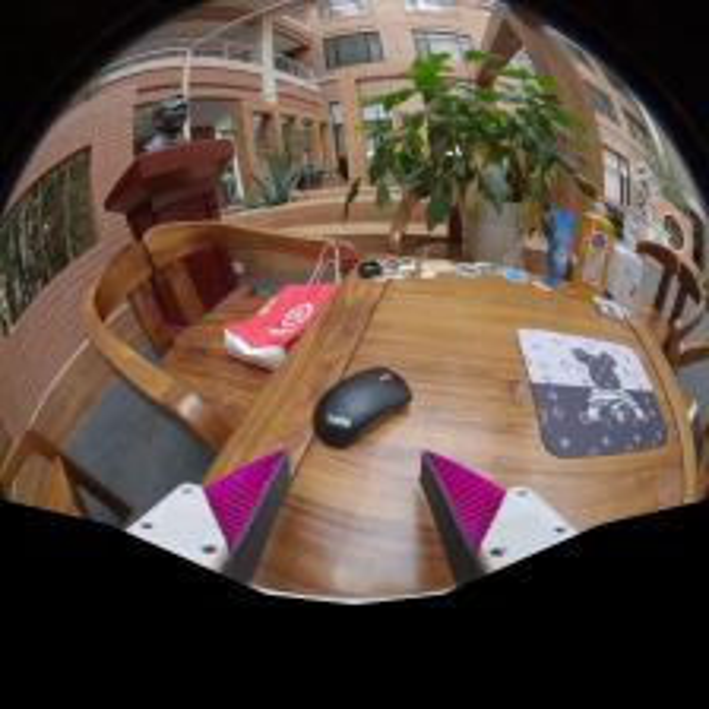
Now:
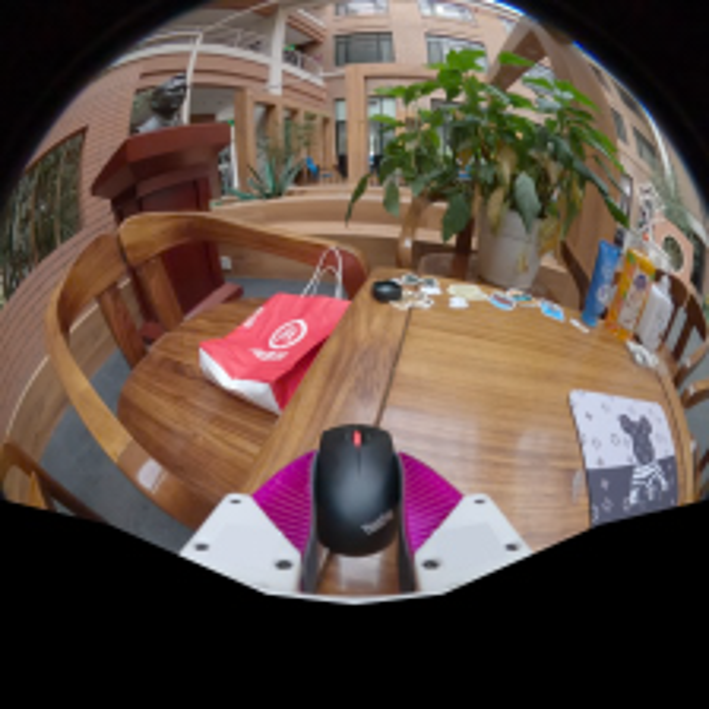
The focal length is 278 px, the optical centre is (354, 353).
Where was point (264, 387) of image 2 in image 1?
[278, 349]
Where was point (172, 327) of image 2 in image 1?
[196, 321]
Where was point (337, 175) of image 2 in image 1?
[339, 178]
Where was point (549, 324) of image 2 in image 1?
[510, 285]
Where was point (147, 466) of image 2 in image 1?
[187, 399]
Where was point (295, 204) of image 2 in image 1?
[298, 209]
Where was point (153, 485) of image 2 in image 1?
[192, 413]
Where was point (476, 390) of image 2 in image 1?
[432, 328]
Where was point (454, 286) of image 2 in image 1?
[427, 263]
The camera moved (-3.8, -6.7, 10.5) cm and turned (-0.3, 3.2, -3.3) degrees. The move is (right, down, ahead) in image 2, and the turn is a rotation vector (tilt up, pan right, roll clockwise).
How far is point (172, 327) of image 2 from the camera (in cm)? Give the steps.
Same point in image 1: (196, 321)
Lens distortion: too large to triangulate
Depth by eye: about 68.4 cm
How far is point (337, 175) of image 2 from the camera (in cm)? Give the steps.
Same point in image 1: (339, 178)
Lens distortion: too large to triangulate
Depth by eye: about 556.2 cm
